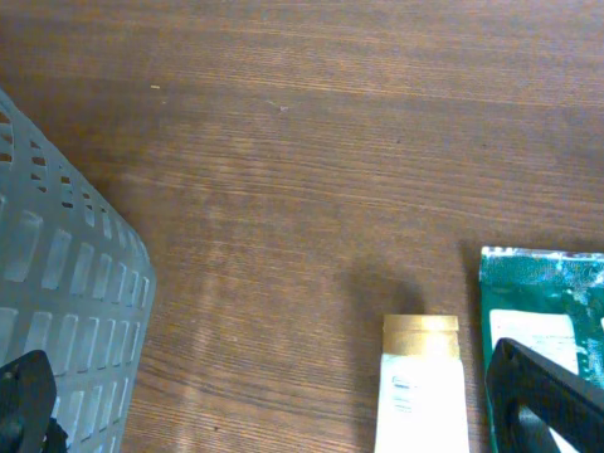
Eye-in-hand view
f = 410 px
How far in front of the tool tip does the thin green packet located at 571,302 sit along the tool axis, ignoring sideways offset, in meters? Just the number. 0.158
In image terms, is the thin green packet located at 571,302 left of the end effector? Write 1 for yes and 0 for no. 0
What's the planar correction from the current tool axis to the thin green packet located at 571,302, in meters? 0.214 to the right; 0.097 down
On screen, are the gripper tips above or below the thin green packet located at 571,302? below
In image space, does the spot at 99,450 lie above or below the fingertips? below
